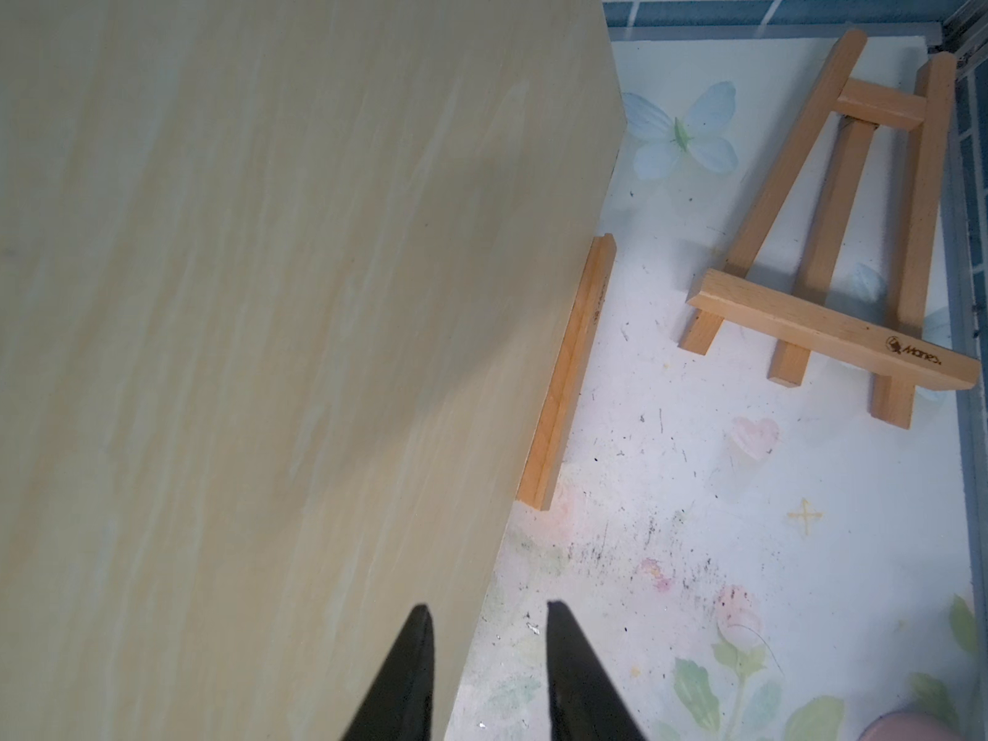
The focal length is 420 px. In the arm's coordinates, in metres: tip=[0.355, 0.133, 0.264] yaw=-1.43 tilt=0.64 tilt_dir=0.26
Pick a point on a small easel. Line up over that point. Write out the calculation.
Small easel: at (830, 244)
Where the gripper would land: (506, 505)
Gap right in the image ≈ 0.266 m
Gap up in the image ≈ 0.202 m
Image right, in the arm's axes = (cos(yaw), sin(yaw)) = (cos(-1.43), sin(-1.43)) = (0.140, -0.990)
Image up, in the arm's axes = (-sin(yaw), cos(yaw)) = (0.990, 0.140)
Move = gap right × image right + gap up × image up = 0.266 × (0.140, -0.990) + 0.202 × (0.990, 0.140) = (0.237, -0.235) m
Goal = tip + move = (0.355, 0.133) + (0.237, -0.235) = (0.592, -0.102) m
Length of the move = √(0.237² + (-0.235)²) = 0.334 m
Lined up before moving (within 0.02 m)? 0.334 ≥ 0.02, so no
